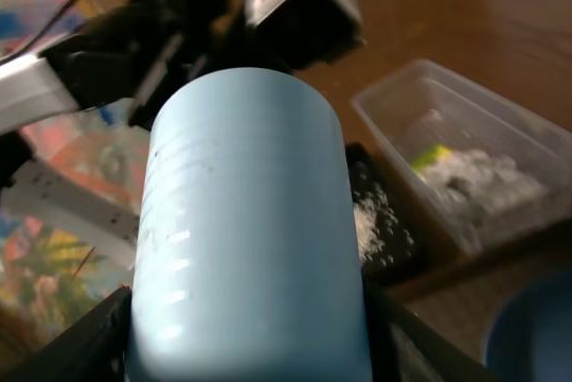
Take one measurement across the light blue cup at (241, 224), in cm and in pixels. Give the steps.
Real size ~ 5.5 cm
Edges: (140, 224), (352, 225)
Size in pixels = sqrt((352 - 140)**2 + (225 - 224)**2) = 212 px
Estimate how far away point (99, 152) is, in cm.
104.1
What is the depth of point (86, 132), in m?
1.006
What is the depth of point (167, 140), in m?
0.095
